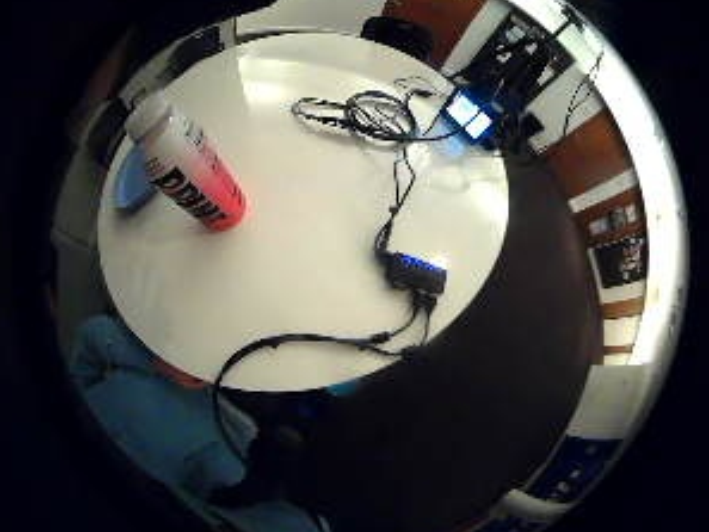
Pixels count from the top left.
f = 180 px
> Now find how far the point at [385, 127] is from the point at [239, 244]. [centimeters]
32.6 cm
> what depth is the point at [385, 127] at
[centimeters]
28.5 cm
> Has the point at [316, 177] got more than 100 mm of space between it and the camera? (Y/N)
Y
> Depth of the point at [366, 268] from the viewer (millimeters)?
240 mm
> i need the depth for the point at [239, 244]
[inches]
8.6 in
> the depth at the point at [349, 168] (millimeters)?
265 mm
